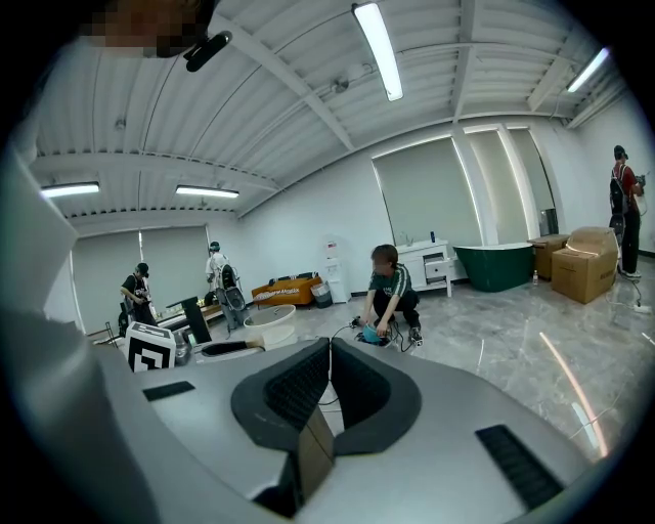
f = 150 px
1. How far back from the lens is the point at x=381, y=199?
Roughly 260.4 centimeters.
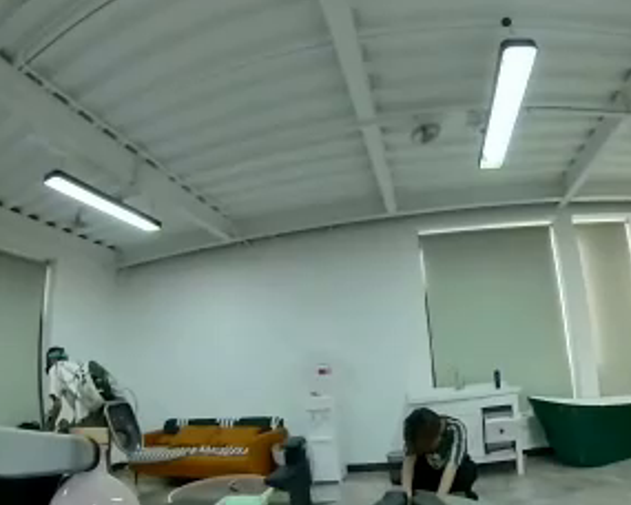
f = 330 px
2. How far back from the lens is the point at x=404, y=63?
Roughly 199.6 centimeters.
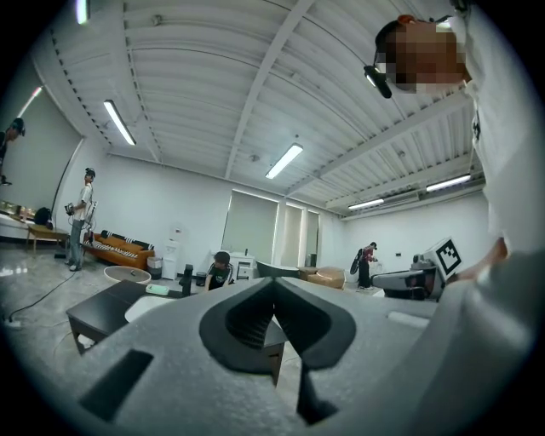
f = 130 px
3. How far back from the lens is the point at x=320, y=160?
Roughly 249.5 centimeters.
